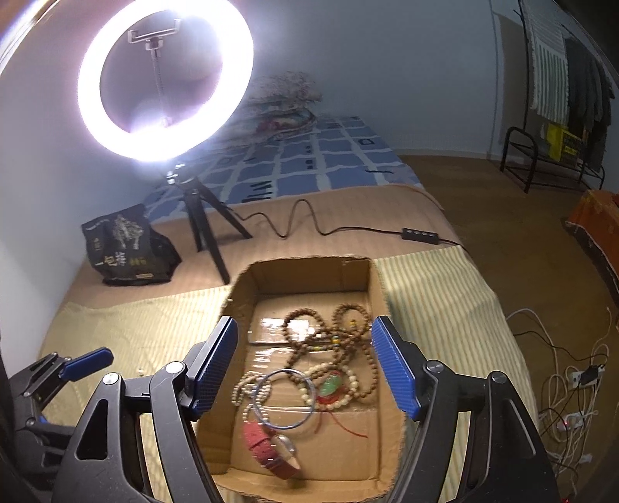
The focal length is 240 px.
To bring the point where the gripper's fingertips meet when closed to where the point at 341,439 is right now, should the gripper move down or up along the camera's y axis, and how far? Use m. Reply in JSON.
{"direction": "down", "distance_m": 0.145}

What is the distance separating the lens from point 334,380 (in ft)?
0.750

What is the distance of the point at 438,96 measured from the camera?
3.740 feet

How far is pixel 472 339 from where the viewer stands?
0.772ft

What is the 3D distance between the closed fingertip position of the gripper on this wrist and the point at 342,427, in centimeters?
15.5

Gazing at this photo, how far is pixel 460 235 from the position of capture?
0.848 metres

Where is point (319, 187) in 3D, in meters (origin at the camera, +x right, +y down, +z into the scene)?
(0.036, -0.179, 0.587)

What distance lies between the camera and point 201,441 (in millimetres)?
154

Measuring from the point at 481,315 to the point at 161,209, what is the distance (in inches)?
33.76

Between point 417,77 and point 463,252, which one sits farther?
point 417,77

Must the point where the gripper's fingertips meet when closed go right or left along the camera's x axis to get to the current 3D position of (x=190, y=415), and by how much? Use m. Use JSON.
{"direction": "left", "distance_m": 0.040}

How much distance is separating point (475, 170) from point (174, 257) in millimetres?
1761

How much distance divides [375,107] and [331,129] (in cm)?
52.4

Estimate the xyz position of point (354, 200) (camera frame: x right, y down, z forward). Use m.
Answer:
(0.108, -0.124, 0.500)

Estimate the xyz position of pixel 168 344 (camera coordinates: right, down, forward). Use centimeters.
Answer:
(-20.3, 12.9, 29.8)

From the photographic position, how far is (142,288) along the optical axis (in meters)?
0.399

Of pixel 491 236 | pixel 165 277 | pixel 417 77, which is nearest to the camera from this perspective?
pixel 165 277

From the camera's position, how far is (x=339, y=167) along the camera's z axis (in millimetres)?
673

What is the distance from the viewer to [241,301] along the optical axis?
11.37 inches

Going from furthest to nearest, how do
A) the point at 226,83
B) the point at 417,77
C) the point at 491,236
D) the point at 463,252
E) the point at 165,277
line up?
the point at 417,77 → the point at 491,236 → the point at 165,277 → the point at 463,252 → the point at 226,83

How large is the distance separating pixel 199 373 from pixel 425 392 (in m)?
0.081

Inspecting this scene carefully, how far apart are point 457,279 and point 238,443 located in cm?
36.1

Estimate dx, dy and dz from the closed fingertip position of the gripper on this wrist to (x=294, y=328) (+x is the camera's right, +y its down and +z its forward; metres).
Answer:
(-0.013, 0.051, 0.158)

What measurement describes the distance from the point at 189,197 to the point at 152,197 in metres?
0.665

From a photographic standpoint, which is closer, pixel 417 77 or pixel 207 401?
pixel 207 401

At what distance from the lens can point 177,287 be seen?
386 mm

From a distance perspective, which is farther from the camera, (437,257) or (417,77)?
(417,77)
